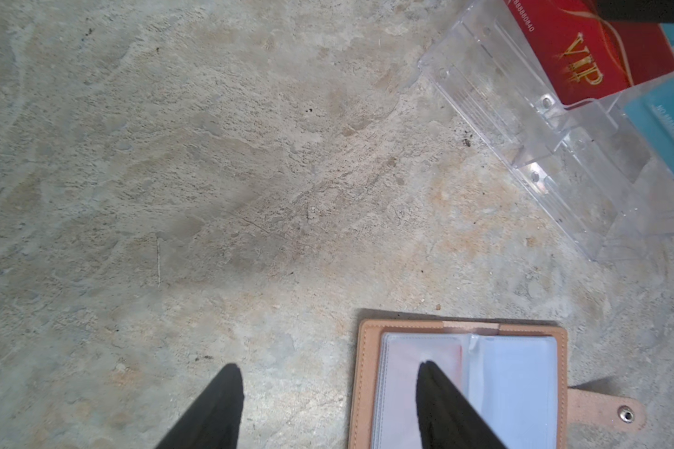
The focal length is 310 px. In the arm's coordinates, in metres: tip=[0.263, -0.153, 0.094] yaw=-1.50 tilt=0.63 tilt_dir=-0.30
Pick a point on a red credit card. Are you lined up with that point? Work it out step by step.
Red credit card: pixel (597, 57)
Where the gripper would land if lowered straight down: (286, 311)
Error right in the picture ~ 0.191 m
Error up in the picture ~ 0.146 m
Picture right, in the arm's axes = (cos(yaw), sin(yaw)) = (cos(-1.50), sin(-1.50)) = (0.071, -0.997)
Picture up, in the arm's axes = (-sin(yaw), cos(yaw)) = (0.997, 0.071)
Move = error right * picture right + error up * picture up = 0.191 * (0.071, -0.997) + 0.146 * (0.997, 0.071) = (0.159, -0.180) m
New position = tip + move = (0.263, -0.153) + (0.159, -0.180) = (0.422, -0.333) m
Length of the move = sqrt(0.159**2 + (-0.180)**2) = 0.240 m
Lined up (within 0.02 m)? 0.240 >= 0.02, so no
